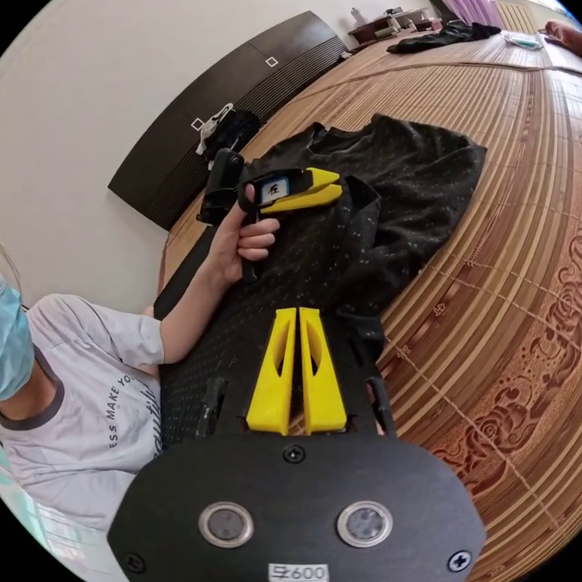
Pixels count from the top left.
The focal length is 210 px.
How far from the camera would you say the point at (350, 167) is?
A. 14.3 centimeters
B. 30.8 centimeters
B. 30.8 centimeters
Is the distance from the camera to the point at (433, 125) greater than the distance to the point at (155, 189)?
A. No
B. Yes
A. No
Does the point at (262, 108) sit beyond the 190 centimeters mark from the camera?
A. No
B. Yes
A. No
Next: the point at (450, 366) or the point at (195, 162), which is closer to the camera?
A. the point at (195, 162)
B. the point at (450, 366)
B. the point at (450, 366)
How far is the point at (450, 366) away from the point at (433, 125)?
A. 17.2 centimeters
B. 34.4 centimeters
B. 34.4 centimeters
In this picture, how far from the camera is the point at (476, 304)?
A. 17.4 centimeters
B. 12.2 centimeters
B. 12.2 centimeters
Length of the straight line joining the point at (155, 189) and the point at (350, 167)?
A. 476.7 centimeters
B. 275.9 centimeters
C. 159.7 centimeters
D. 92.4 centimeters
C. 159.7 centimeters
